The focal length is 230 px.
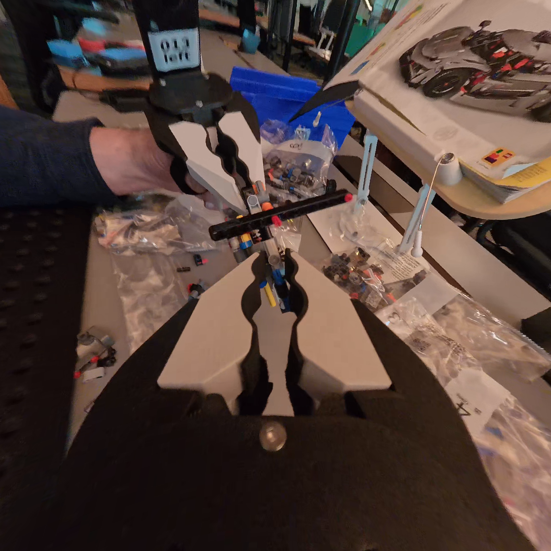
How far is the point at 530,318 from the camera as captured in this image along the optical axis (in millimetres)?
341

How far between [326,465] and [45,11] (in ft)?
4.951

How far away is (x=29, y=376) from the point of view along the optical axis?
17.8 centimetres

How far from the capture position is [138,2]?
0.158 m

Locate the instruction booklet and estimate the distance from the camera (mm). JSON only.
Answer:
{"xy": [465, 77], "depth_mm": 242}

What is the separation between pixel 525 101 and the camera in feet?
0.670

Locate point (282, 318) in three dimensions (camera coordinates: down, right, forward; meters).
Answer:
(0.052, 0.009, 0.278)

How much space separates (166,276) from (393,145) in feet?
1.044

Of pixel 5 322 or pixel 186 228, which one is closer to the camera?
pixel 5 322

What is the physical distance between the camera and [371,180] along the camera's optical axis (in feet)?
1.888

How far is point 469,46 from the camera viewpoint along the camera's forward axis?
0.813ft

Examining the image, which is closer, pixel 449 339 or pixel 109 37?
pixel 449 339

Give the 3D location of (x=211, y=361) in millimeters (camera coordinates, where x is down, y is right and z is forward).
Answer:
(26, -19, 69)

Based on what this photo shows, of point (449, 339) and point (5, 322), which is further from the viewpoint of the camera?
point (449, 339)

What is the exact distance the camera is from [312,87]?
0.679m

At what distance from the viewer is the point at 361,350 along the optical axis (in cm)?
7.3

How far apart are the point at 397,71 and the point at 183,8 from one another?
0.261 metres

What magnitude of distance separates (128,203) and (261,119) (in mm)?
367
